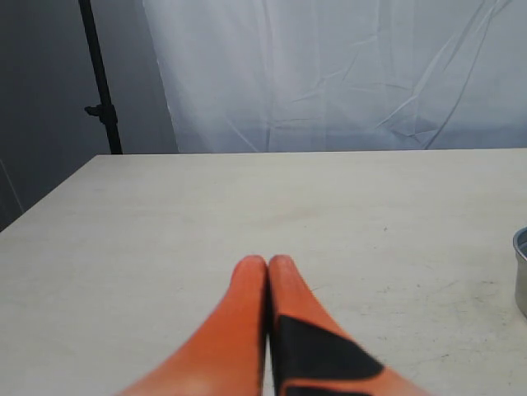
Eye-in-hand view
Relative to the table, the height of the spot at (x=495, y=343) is 0 millimeters.
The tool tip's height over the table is 201 millimeters.
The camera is 283 millimeters above the table.
